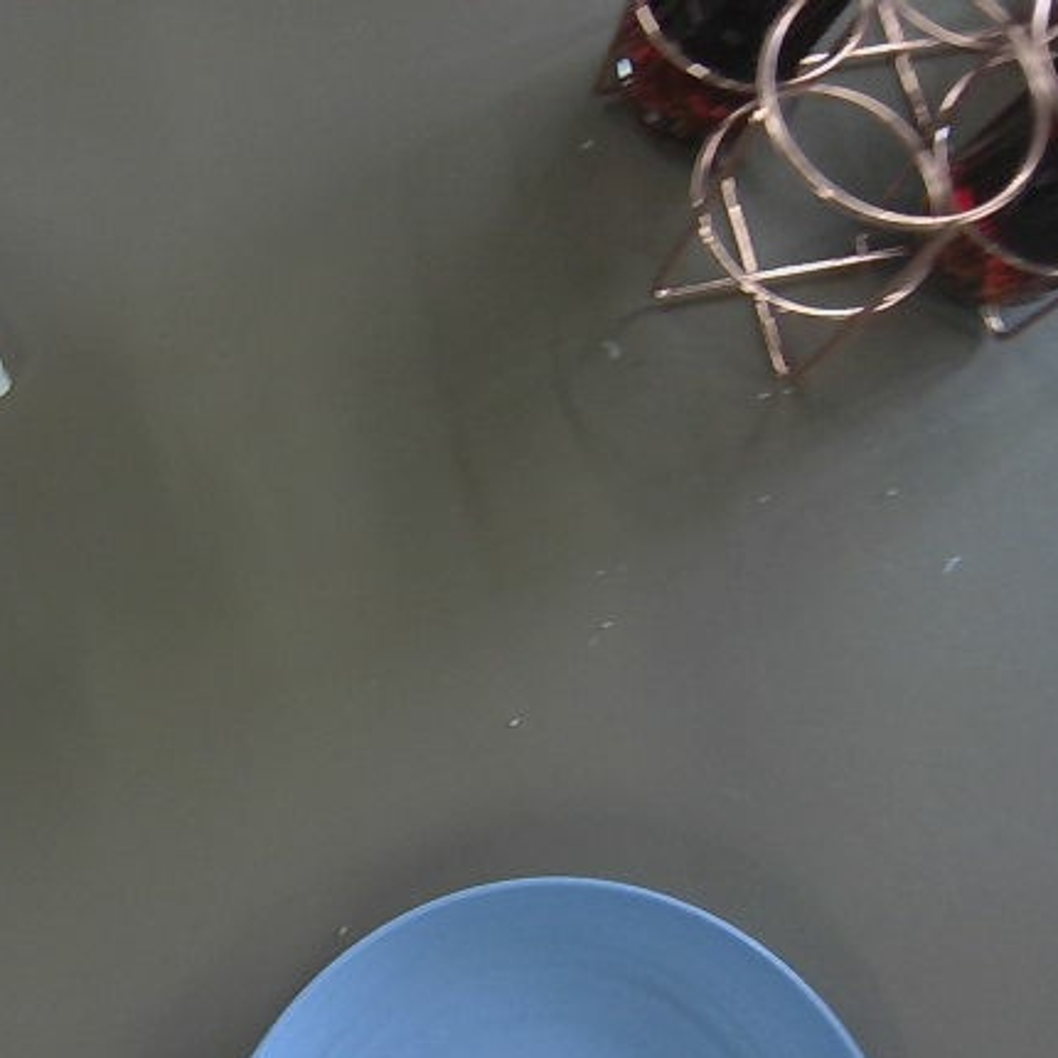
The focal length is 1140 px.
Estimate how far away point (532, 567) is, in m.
0.419
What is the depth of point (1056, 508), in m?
0.436
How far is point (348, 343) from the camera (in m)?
0.433
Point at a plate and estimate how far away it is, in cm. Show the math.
Location: (537, 1027)
Endpoints: (271, 1029), (842, 1029)
Size in the image = 842 − 271 = 571 px
Physical size ≈ 18.3 cm
Depth = focal length × physical size / size in the image = 1140 × 18.3 / 571 = 36.5 cm
